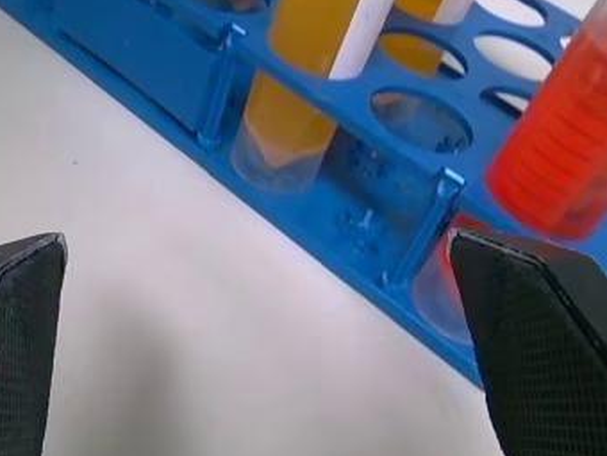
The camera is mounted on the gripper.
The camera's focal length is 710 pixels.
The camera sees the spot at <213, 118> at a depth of 208 millimeters.
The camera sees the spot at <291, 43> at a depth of 184 millimeters.
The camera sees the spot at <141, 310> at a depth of 172 millimeters.
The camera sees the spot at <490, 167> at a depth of 178 millimeters.
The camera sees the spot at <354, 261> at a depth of 200 millimeters.
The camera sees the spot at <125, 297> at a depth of 173 millimeters.
